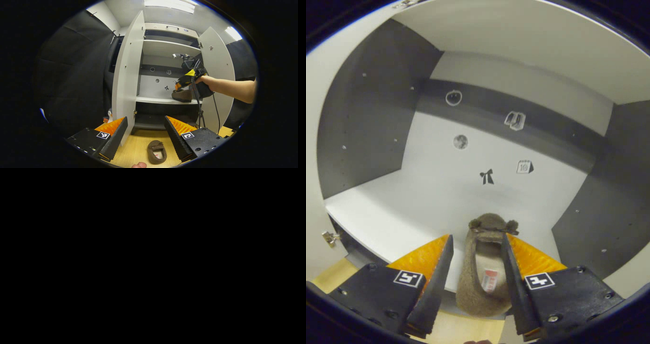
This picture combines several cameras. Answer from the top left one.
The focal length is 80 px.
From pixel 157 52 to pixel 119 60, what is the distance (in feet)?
1.625

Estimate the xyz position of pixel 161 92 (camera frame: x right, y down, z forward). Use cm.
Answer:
(11.4, 7.6, 65.1)

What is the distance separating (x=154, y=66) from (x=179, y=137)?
2.076ft

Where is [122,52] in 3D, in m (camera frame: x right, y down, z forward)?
(-0.063, -0.092, 0.158)

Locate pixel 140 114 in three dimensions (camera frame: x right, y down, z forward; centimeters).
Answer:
(-6.6, 27.1, 55.4)

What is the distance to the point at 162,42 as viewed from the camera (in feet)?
1.367

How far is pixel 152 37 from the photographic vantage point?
21.05 inches

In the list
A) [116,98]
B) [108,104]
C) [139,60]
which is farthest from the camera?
[108,104]

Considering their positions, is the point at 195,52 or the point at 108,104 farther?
the point at 108,104

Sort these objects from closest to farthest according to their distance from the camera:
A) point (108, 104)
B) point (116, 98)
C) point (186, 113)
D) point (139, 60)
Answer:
1. point (116, 98)
2. point (139, 60)
3. point (186, 113)
4. point (108, 104)

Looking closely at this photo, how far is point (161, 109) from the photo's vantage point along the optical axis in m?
0.601

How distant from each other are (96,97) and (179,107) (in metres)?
0.867

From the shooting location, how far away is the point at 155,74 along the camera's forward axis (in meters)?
0.647

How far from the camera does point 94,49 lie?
0.562 m

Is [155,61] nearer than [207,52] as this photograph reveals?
No

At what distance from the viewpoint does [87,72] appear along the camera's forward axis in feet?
1.789

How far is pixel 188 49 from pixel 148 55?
359 millimetres

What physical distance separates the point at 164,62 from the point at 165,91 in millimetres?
302

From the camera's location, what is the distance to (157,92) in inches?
25.69

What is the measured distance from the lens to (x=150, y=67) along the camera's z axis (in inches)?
25.42

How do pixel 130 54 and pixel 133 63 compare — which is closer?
pixel 130 54

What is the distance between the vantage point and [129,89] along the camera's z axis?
25.4cm

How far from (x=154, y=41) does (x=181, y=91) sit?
398 millimetres
